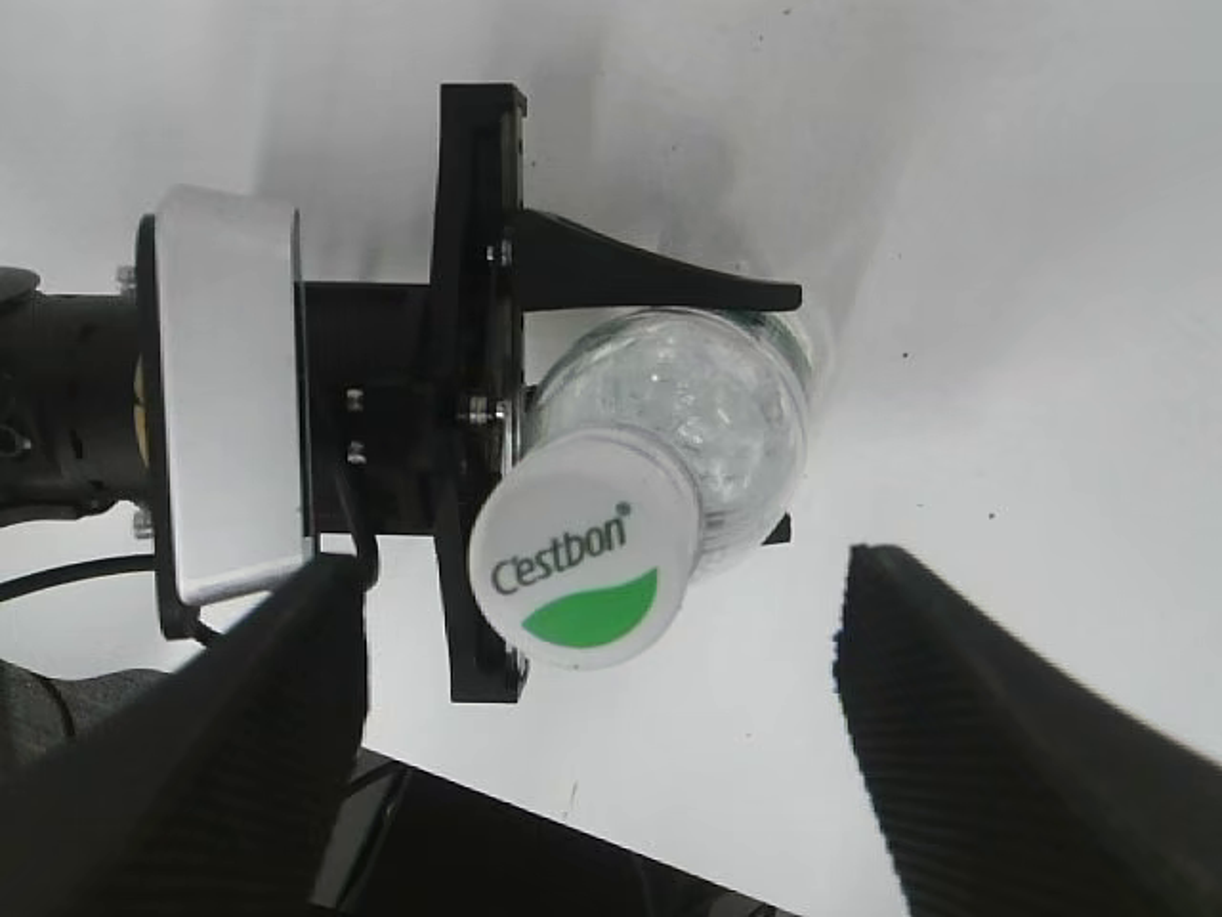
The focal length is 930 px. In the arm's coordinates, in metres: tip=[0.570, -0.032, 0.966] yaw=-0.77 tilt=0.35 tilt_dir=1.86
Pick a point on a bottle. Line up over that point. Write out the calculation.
Bottle: at (608, 482)
Going straight down, the gripper lands at: (629, 585)
Gap right in the picture ~ -0.004 m
Gap up in the picture ~ 0.014 m
Picture right, in the arm's axes = (cos(yaw), sin(yaw)) = (cos(-0.77), sin(-0.77)) = (0.718, -0.696)
Picture up, in the arm's axes = (-sin(yaw), cos(yaw)) = (0.696, 0.718)
Move = gap right * picture right + gap up * picture up = -0.004 * (0.718, -0.696) + 0.014 * (0.696, 0.718) = (0.007, 0.013) m
Goal = tip + move = (0.570, -0.032) + (0.007, 0.013) = (0.577, -0.019) m
Length of the move = sqrt(0.007**2 + 0.013**2) = 0.015 m
Lined up to begin with (within 0.02 m)? 0.015 < 0.02, so yes
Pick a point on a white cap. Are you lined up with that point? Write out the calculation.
White cap: at (587, 533)
Going straight down, the gripper lands at: (629, 585)
Gap right in the picture ~ -0.006 m
Gap up in the picture ~ 0.006 m
Picture right, in the arm's axes = (cos(yaw), sin(yaw)) = (cos(-0.77), sin(-0.77)) = (0.718, -0.696)
Picture up, in the arm's axes = (-sin(yaw), cos(yaw)) = (0.696, 0.718)
Move = gap right * picture right + gap up * picture up = -0.006 * (0.718, -0.696) + 0.006 * (0.696, 0.718) = (0.000, 0.008) m
Goal = tip + move = (0.570, -0.032) + (0.000, 0.008) = (0.570, -0.024) m
Length of the move = sqrt(0.000**2 + 0.008**2) = 0.008 m
Lined up (within 0.02 m)? 0.008 < 0.02, so yes
